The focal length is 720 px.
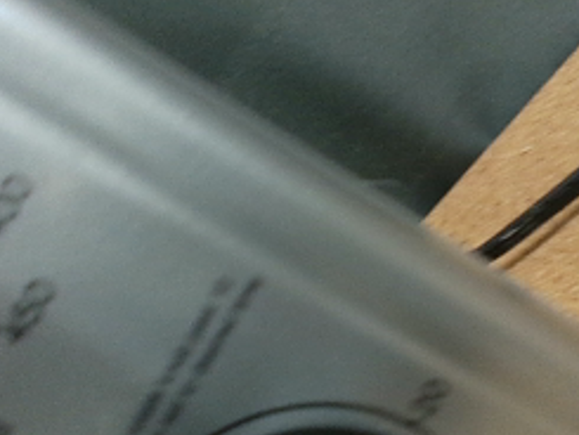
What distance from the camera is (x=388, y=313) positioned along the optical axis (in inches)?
2.94

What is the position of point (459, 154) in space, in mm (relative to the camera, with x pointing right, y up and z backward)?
(81, 30, -341)

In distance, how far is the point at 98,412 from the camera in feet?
0.24

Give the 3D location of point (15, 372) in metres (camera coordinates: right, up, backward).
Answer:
(-0.026, -0.015, -0.070)

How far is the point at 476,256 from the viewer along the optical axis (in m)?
0.27

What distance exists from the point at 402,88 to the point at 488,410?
26.3cm

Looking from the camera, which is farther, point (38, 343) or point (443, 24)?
point (443, 24)

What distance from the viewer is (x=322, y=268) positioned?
73mm

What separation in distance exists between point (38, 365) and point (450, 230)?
27.1 cm

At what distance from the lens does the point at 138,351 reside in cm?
7.2

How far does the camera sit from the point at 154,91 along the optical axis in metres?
0.07

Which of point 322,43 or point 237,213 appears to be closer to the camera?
point 237,213

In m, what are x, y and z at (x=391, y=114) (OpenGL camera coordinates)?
(0.047, 0.048, -0.333)

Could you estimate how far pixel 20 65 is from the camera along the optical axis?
6.7 centimetres

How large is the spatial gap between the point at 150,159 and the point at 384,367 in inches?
1.27

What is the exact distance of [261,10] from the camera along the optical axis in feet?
1.03

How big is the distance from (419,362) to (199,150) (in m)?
0.03

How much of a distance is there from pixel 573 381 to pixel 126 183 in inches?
2.11

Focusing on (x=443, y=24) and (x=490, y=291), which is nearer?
(x=490, y=291)

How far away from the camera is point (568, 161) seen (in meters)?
0.27

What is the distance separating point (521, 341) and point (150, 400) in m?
0.04
